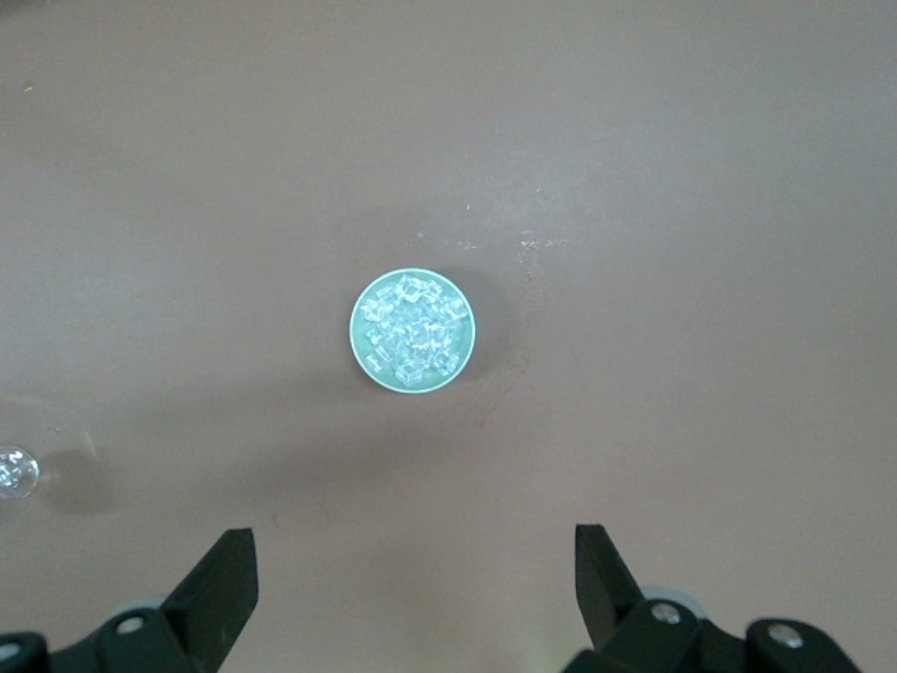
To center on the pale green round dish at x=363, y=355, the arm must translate left.
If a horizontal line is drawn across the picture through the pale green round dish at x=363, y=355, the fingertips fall below it.
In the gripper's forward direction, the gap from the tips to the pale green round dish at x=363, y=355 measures 42.8cm.
